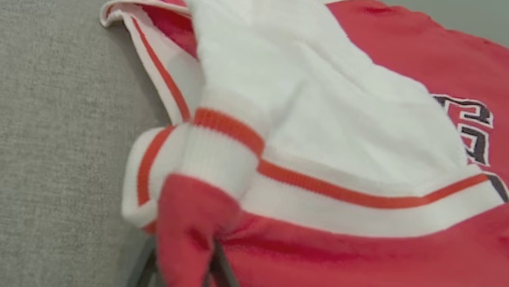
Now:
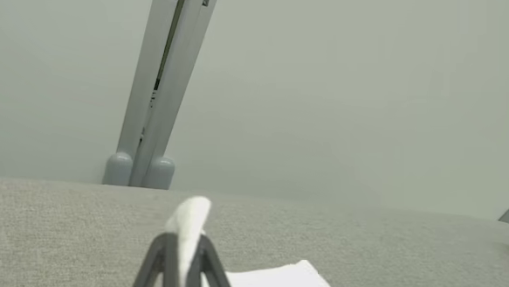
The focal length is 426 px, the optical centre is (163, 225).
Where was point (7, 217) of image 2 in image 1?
out of view
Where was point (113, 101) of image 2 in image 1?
out of view
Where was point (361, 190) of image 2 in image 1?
hidden
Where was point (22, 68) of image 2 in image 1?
out of view
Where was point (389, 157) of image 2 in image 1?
out of view
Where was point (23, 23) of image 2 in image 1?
out of view
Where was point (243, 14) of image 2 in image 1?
out of view
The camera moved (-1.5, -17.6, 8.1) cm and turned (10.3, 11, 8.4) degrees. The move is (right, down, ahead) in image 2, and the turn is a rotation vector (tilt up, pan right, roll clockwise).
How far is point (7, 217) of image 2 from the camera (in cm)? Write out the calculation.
In image 1: out of view, so can't triangulate
Depth ≈ 27.7 cm
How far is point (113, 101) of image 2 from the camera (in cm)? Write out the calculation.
In image 1: out of view, so can't triangulate
Depth ≈ 59.1 cm
